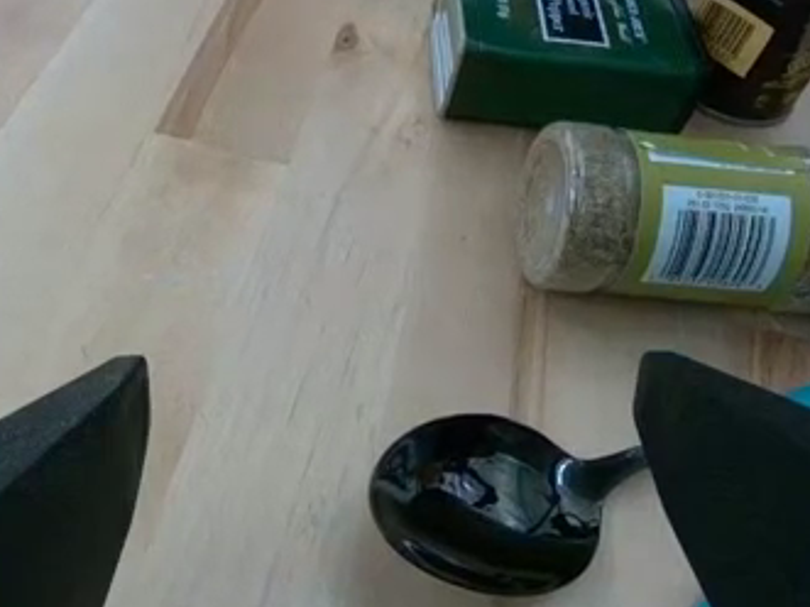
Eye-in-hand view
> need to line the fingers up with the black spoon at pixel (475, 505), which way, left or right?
To center on the black spoon at pixel (475, 505), the arm must translate right.
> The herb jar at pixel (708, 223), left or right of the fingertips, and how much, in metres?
The left/right displacement of the herb jar at pixel (708, 223) relative to the tool tip is 0.084 m to the right.
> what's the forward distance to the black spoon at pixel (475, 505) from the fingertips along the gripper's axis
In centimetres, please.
For the fingertips to be even with the black spoon at pixel (475, 505), the arm must advance 3.4 cm.
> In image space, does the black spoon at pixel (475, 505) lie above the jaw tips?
No.
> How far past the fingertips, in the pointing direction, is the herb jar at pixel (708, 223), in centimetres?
The along-axis distance from the fingertips to the herb jar at pixel (708, 223) works out to 8.8 cm.
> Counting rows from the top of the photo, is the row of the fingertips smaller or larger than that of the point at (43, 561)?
The row number is smaller for the fingertips.
